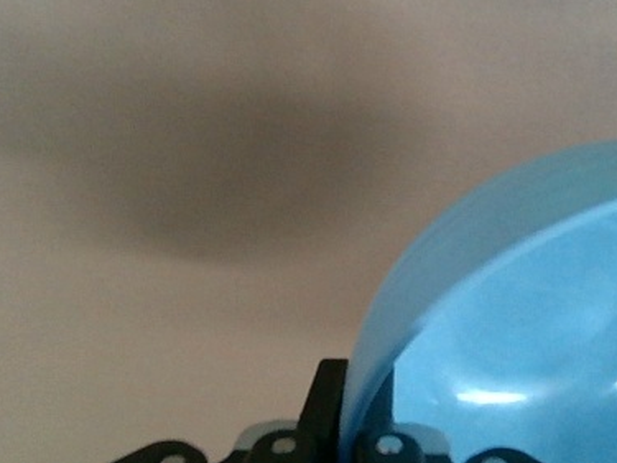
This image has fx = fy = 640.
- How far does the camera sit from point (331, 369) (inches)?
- Estimated at 6.2 inches.
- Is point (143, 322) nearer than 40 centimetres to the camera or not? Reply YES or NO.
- YES
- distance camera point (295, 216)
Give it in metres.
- Around 0.294 metres.
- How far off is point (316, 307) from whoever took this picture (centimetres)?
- Estimated at 32.6 centimetres.
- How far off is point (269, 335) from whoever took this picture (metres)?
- Roughly 0.333 metres from the viewpoint.
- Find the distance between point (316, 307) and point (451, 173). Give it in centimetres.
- My estimate is 9.6 centimetres.
